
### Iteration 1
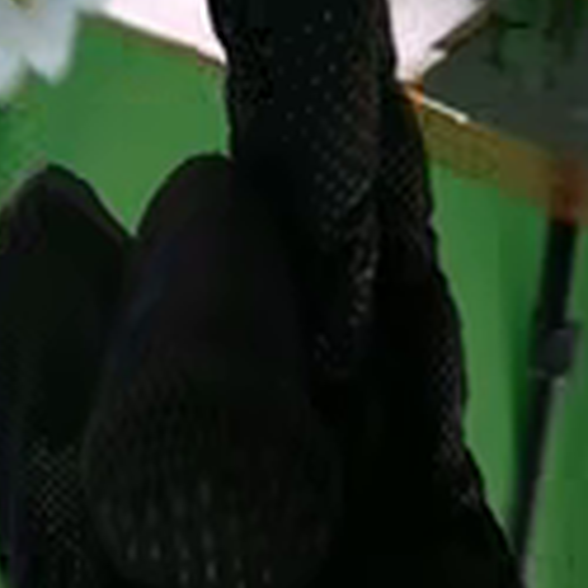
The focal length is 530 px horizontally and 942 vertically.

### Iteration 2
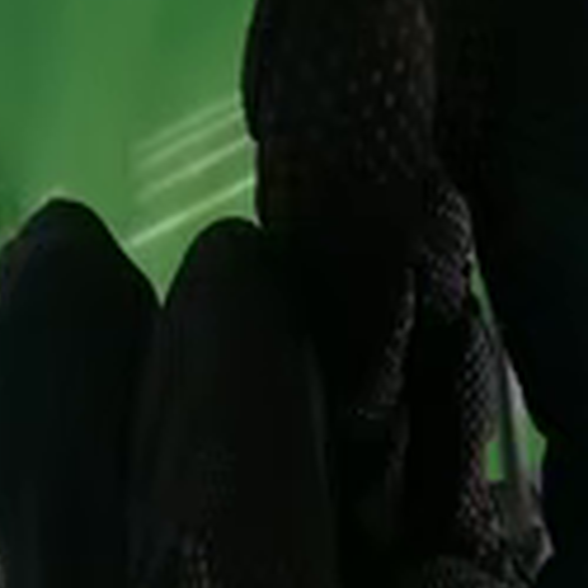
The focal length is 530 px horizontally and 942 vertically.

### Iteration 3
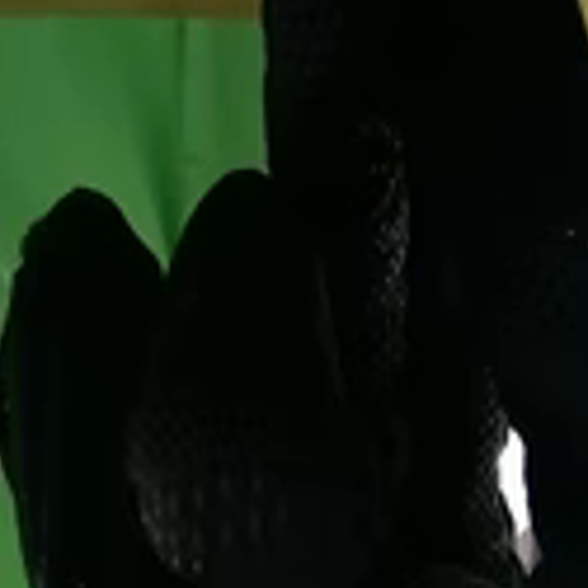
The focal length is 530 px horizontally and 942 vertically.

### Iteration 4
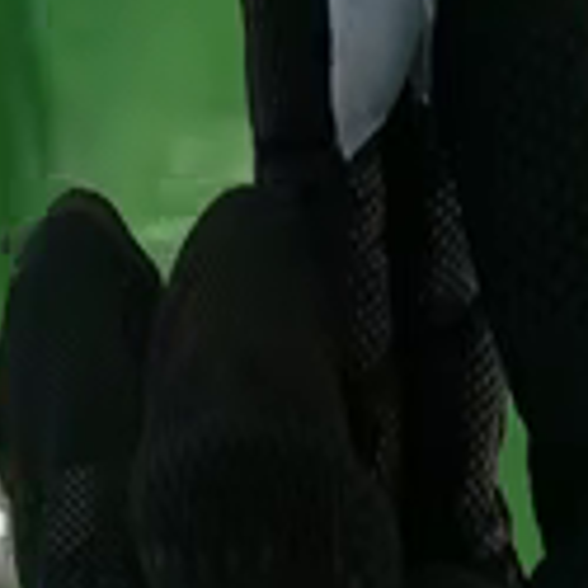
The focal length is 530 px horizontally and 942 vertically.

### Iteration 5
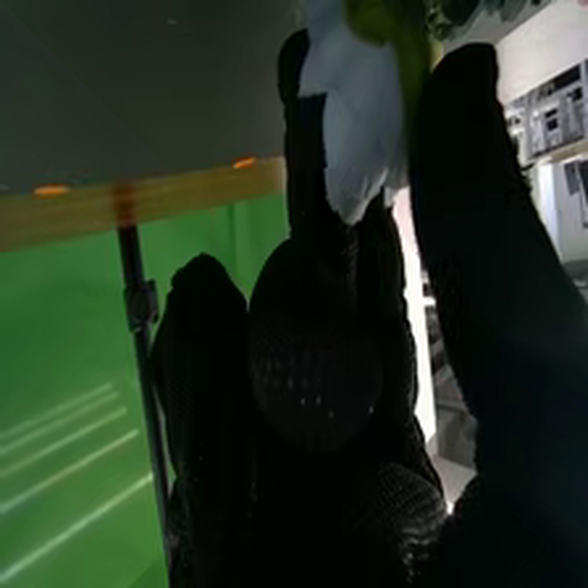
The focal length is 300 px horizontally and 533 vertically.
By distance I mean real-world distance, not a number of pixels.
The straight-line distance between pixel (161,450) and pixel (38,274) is 0.91 m.
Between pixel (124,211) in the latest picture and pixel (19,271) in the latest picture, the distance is 0.93 m.
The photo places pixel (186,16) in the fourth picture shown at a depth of 1.14 m.
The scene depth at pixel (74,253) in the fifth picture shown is 1.03 m.
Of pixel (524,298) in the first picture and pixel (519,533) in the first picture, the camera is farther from pixel (524,298) in the first picture.
